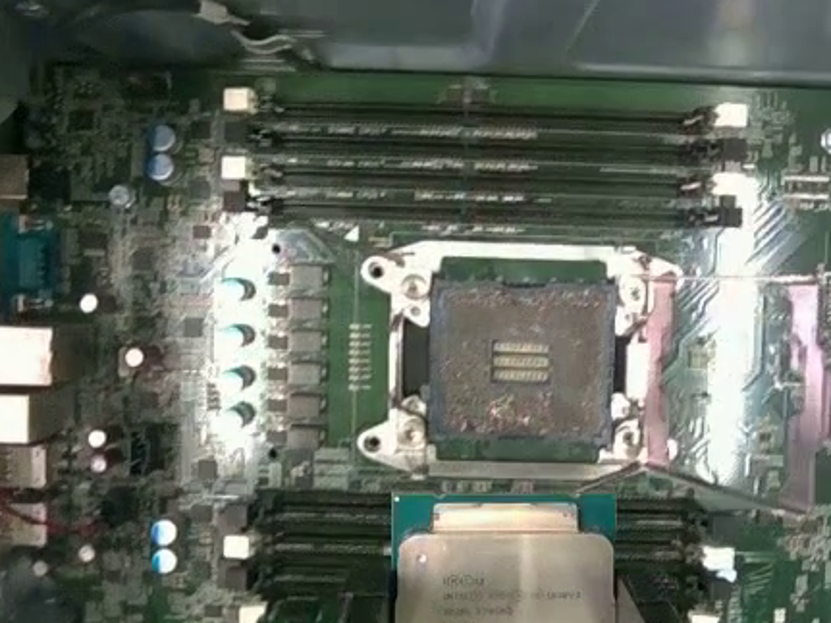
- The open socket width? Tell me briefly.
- I'd put it at 0.087m.
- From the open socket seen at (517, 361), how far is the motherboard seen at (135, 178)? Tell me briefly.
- 0.137m
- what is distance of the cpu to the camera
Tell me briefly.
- Depth: 0.144m.
